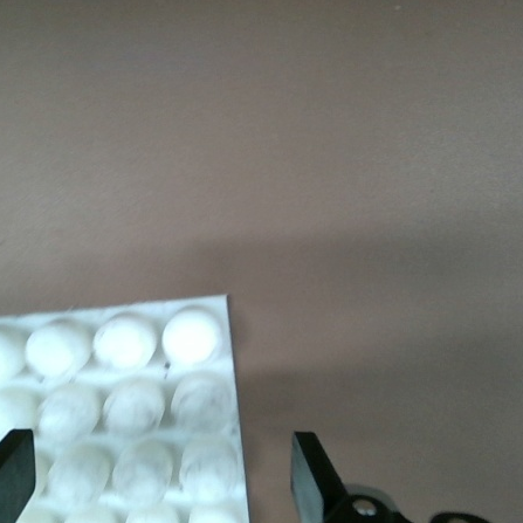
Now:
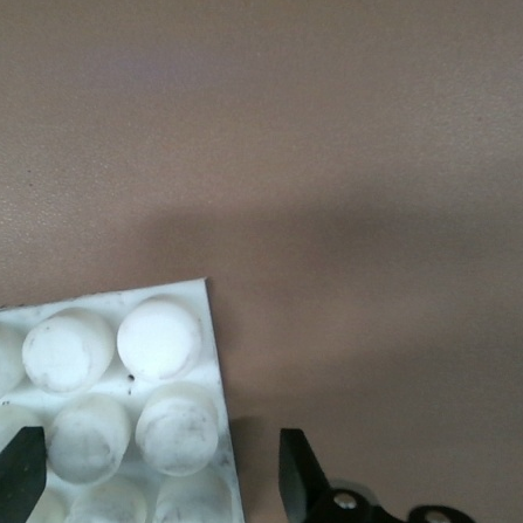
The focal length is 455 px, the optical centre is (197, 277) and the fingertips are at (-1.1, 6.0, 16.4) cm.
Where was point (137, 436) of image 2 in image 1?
[172, 406]
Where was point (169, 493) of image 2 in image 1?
[192, 449]
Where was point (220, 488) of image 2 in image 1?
[230, 449]
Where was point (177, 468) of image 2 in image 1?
[200, 430]
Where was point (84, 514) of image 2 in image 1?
[130, 462]
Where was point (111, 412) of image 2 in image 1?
[153, 389]
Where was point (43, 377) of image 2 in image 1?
[108, 360]
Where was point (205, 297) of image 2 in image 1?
[226, 309]
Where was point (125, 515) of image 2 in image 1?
[159, 465]
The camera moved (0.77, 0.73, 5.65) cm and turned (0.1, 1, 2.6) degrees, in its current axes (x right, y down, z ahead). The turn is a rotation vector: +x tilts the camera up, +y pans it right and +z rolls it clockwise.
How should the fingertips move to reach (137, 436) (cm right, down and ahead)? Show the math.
In image 1: (172, 406)
Lens distortion: small
Corrected for the turn = (172, 406) rotated by (-0.1, -1, -2.6) degrees = (170, 408)
Shift in x = 170 - 137 = 33 px
Pixels from centre = 170 - 197 = -27 px
Depth = (focal length · move right - pixels from centre · move ahead) / shift = (455 · 0.77 - (-27) · 5.65) / 33 = (350.35 - (-152.55)) / 33 = 502.9 / 33 = 15.2 cm
Right of the camera = (x - centre x) · depth / focal length = (137 - 197) · 15.2 / 455 = -2.0 cm
Down from the camera = (y - centre y) · depth / focal length = (436 - 277) · 15.2 / 455 = 5.3 cm
Offset = (right, down, depth) - fingertips = (-2.0, 5.3, 15.2) - (-1.1, 6.0, 16.4) = (-0.9, -0.7, -1.2) cm
If I closed now, would that point be between the fingertips? yes
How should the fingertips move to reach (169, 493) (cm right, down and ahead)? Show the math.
In image 1: (192, 449)
Lens distortion: small
Corrected for the turn = (192, 449) rotated by (-0.1, -1, -2.6) degrees = (192, 450)
Shift in y = 450 - 493 = -43 px
Pixels from centre = 450 - 277 = 173 px
Depth = (focal length · move down - pixels from centre · move ahead) / shift = (455 · 0.73 - 173 · 5.65) / (-43) = (332.15 - 977.45) / (-43) = -645.3 / (-43) = 15.0 cm
Right of the camera = (x - centre x) · depth / focal length = (169 - 197) · 15.0 / 455 = -0.9 cm
Down from the camera = (y - centre y) · depth / focal length = (493 - 277) · 15.0 / 455 = 7.1 cm
Offset = (right, down, depth) - fingertips = (-0.9, 7.1, 15.0) - (-1.1, 6.0, 16.4) = (0.2, 1.1, -1.4) cm
If I closed now, would that point be between the fingertips? maybe
